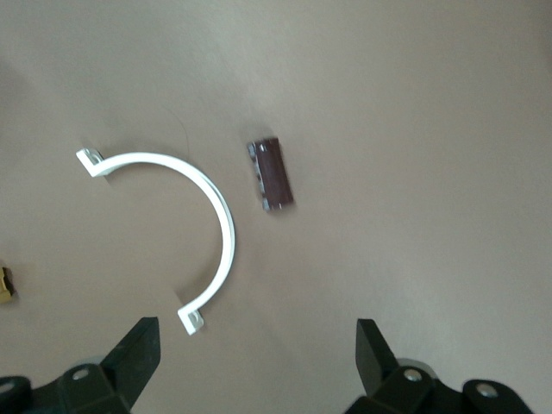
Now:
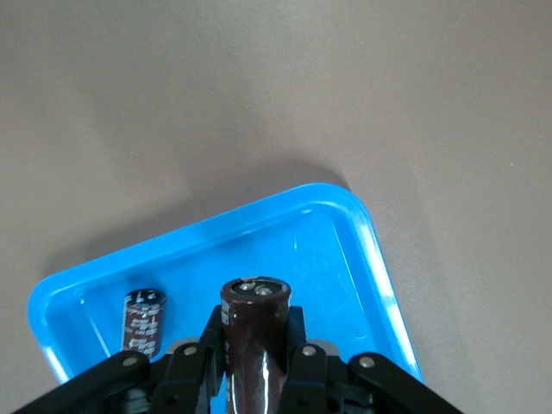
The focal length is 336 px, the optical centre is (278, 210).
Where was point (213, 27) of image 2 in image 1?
[283, 364]
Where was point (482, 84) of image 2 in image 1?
[464, 378]
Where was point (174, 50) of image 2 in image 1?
[259, 380]
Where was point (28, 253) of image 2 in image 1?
out of view
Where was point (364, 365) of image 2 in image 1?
on the gripper
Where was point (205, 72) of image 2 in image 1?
[281, 391]
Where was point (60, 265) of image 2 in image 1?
out of view
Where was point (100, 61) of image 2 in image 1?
[209, 391]
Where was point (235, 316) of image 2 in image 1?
moved
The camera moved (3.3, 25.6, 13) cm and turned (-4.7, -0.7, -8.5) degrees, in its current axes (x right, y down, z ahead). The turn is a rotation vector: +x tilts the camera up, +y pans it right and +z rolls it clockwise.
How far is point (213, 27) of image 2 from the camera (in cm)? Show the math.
Match in image 1: (283, 364)
Lens distortion: small
Without the rotation = (283, 364) rotated by (4.7, 0.7, 8.5) degrees = (267, 331)
Disparity in y = 331 - 27 = 304 px
Pixels from centre = 331 - 210 = 121 px
Depth = (focal length * move down - pixels from centre * move ahead) / disparity = (336 * 25.6 - 121 * 13) / 304 = (8601.6 - 1573) / 304 = 7028.6 / 304 = 23.1 cm
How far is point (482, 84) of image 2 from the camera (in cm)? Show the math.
Match in image 1: (464, 378)
Lens distortion: small
Without the rotation = (464, 378) rotated by (4.7, 0.7, 8.5) degrees = (438, 370)
Disparity in y = 370 - 84 = 286 px
Pixels from centre = 370 - 210 = 160 px
Depth = (focal length * move down - pixels from centre * move ahead) / disparity = (336 * 25.6 - 160 * 13) / 286 = (8601.6 - 2080) / 286 = 6521.6 / 286 = 22.8 cm
